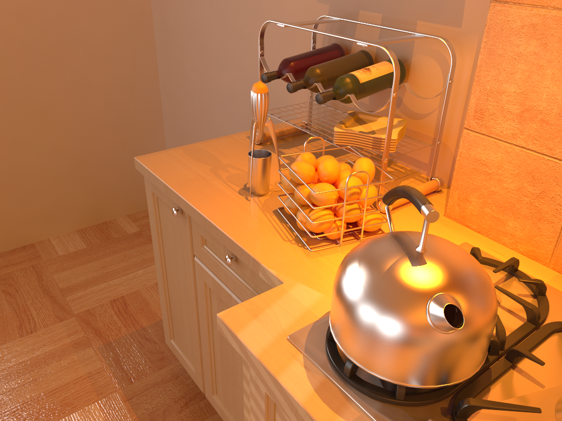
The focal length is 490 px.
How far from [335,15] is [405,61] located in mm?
298

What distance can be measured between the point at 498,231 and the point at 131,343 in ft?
4.92

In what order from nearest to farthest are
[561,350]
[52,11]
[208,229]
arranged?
[561,350] < [208,229] < [52,11]

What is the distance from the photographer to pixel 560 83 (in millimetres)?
875

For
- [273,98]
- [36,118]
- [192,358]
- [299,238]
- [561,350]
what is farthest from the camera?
[36,118]

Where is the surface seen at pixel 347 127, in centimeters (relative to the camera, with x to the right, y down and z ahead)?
(17, -21, 124)

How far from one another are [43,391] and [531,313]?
166 centimetres

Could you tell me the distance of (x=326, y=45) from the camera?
1.54 meters

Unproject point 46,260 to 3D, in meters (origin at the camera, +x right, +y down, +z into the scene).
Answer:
(-1.19, 0.25, 2.46)

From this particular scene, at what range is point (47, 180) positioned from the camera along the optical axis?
2.51m

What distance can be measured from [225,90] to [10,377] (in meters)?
1.41

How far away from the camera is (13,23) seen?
2.14m

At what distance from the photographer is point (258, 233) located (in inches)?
42.7

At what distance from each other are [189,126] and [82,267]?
89 centimetres

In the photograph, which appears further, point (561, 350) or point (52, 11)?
point (52, 11)

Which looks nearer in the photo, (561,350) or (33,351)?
(561,350)

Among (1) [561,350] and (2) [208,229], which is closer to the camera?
(1) [561,350]

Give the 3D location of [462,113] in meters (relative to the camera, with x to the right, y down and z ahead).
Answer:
(0.45, -0.24, 1.22)

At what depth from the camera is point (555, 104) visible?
2.93ft

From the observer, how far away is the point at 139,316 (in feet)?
6.94

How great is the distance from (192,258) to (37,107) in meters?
1.49

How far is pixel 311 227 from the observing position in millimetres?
1010

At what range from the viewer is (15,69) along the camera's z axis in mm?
2214
